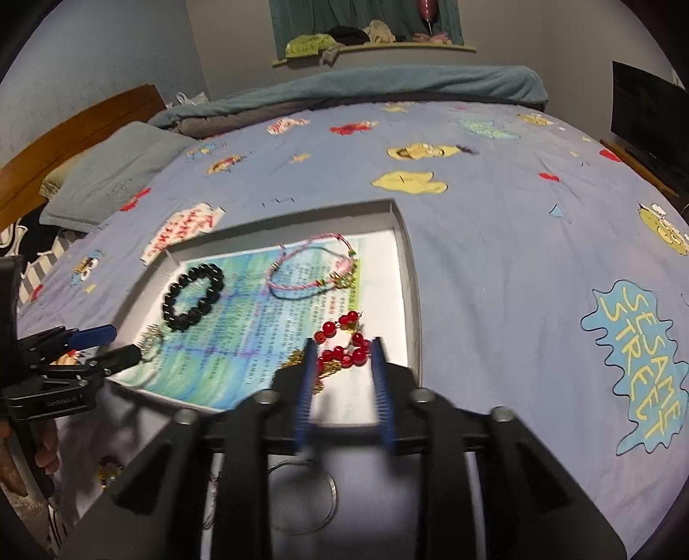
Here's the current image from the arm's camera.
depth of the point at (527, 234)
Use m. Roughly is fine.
roughly 0.21 meters
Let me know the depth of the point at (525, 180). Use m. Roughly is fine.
roughly 0.29 meters
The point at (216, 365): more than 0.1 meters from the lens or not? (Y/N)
Y
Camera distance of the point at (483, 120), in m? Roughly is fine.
roughly 0.52 meters
